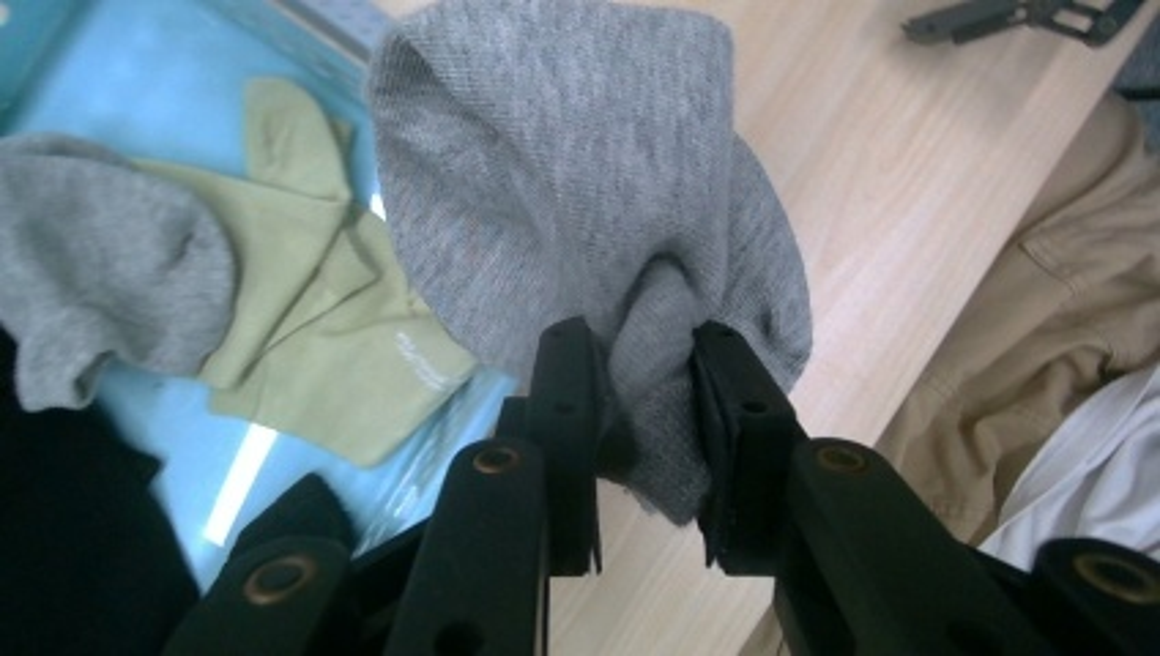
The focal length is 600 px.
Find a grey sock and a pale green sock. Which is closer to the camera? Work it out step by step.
Grey sock: at (575, 206), depth ≈ 9.7 cm
Pale green sock: at (329, 329), depth ≈ 23.3 cm
Compare the depths: 9.7 < 23.3
Answer: grey sock
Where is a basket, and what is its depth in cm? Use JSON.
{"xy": [86, 56], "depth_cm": 21.2}
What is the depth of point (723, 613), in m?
0.281
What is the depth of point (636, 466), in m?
0.092
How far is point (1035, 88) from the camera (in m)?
0.276
